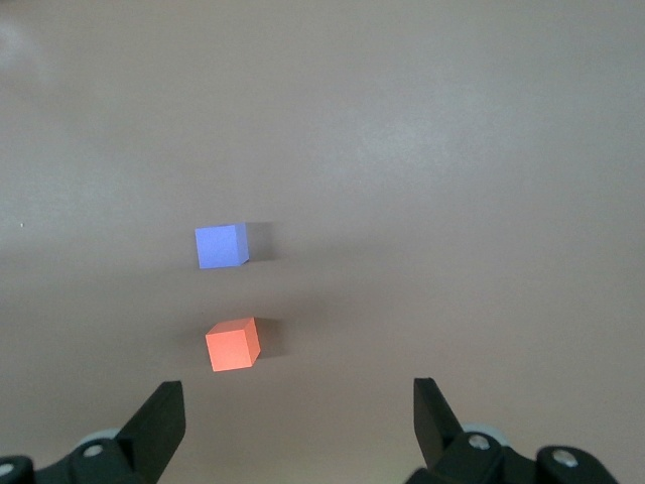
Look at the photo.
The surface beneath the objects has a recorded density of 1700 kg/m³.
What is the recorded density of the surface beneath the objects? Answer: The recorded density of the surface is 1700 kg/m³.
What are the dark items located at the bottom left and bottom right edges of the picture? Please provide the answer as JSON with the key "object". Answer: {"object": "gripper fingers"}
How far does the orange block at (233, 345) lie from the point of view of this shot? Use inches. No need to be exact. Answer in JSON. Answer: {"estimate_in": 23}
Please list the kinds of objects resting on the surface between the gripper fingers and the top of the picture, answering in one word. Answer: Cubes
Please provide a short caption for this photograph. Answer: Two coloured cubes before a robotic gripper
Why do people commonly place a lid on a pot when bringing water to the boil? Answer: A lid traps heat and steam, which helps the water boil sooner.
